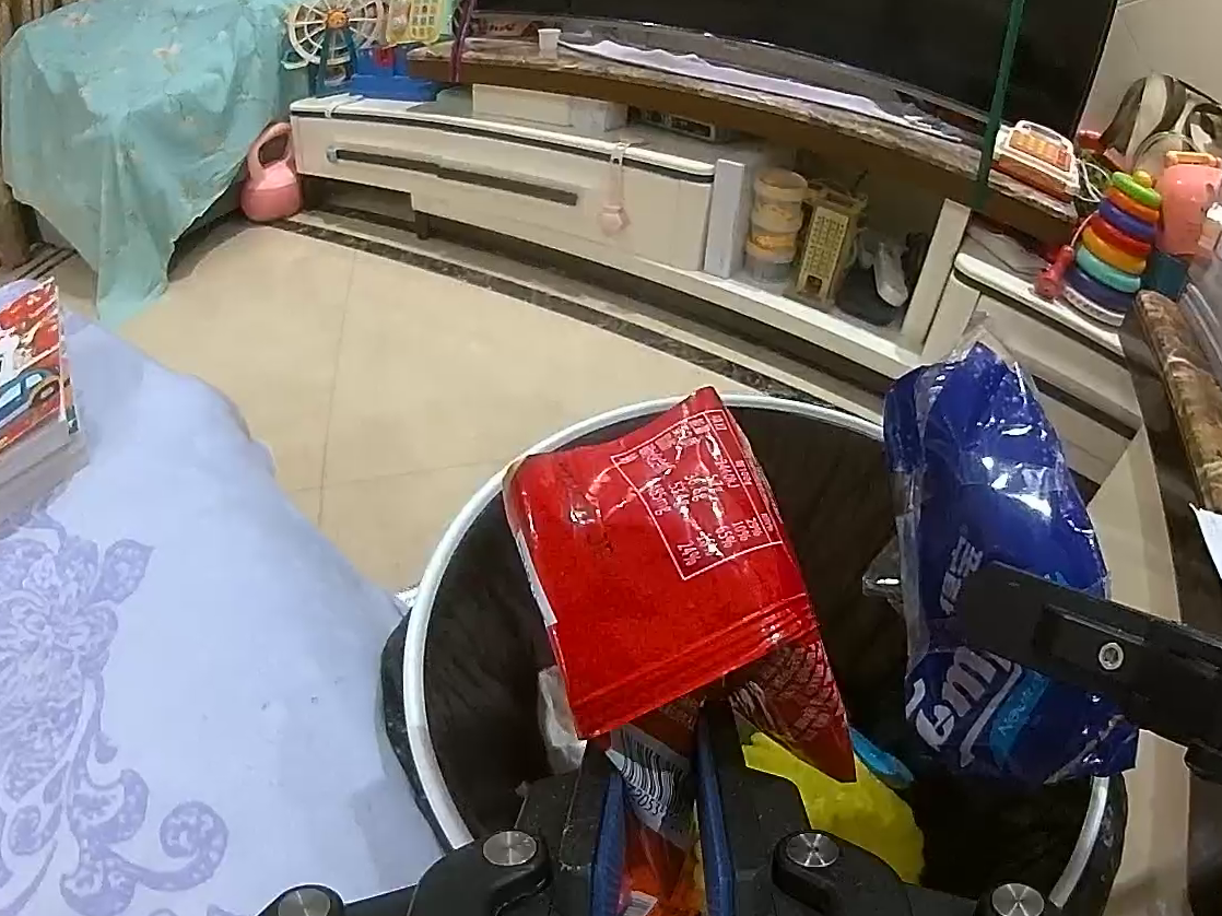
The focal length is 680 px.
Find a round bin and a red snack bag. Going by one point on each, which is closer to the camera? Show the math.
Round bin: at (458, 554), depth ≈ 17.8 cm
Red snack bag: at (666, 576), depth ≈ 9.5 cm
Depths: 9.5 < 17.8
Closer: red snack bag
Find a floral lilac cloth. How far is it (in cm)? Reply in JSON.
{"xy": [86, 664], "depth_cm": 16.2}
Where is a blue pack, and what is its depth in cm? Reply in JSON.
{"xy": [998, 545], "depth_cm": 10.8}
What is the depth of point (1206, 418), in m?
0.397
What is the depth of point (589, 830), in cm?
8.6
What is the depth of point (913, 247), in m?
1.058
